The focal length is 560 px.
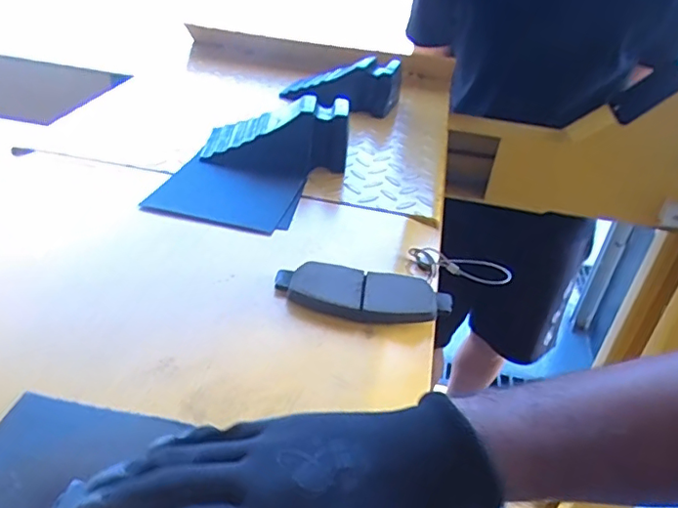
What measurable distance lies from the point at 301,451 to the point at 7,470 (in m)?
0.171

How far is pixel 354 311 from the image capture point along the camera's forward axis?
440 mm

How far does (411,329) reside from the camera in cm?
44.6

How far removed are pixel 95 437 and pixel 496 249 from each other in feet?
3.929

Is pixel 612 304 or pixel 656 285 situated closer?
pixel 656 285

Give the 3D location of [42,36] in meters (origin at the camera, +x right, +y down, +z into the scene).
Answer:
(-0.923, -0.677, 1.750)

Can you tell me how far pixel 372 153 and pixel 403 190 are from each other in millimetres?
102

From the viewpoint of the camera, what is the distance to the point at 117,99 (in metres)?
1.356

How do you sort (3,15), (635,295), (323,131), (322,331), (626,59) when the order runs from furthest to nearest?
(3,15) > (635,295) > (626,59) > (323,131) > (322,331)

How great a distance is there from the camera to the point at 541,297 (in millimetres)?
1524

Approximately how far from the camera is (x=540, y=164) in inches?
42.04

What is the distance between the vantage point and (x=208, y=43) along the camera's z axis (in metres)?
1.133

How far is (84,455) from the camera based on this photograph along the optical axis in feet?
1.045

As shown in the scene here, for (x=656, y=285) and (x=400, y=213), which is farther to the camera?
(x=656, y=285)

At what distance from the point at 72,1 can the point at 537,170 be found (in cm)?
157.5

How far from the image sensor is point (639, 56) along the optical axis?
1.128 meters

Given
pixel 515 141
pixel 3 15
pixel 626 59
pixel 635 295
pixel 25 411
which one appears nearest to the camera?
pixel 25 411

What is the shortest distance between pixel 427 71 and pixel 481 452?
2.978 feet

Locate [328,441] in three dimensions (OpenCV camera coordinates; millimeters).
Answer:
(-5, 93, 280)

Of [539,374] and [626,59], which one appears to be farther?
[539,374]

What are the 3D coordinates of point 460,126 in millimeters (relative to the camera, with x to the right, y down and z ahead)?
(218, -228, 1006)

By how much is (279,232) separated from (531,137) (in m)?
0.650

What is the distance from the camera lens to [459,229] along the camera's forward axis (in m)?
1.315
